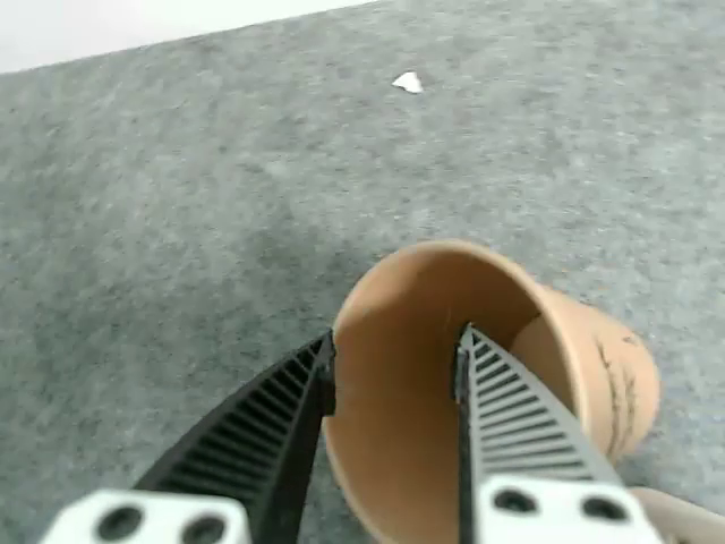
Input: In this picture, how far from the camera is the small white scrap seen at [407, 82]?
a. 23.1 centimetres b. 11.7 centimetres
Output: a
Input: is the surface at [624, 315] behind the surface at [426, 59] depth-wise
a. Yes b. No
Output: b
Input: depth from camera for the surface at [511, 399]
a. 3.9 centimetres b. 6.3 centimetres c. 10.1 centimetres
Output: c
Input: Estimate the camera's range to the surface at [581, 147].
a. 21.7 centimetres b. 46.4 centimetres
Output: a
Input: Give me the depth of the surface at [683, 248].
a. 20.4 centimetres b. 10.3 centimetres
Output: a
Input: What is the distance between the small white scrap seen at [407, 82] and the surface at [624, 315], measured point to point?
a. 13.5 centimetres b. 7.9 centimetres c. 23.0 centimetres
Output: a
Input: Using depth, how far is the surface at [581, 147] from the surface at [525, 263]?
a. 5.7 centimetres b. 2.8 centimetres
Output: a
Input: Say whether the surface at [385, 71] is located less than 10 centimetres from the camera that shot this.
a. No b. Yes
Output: a
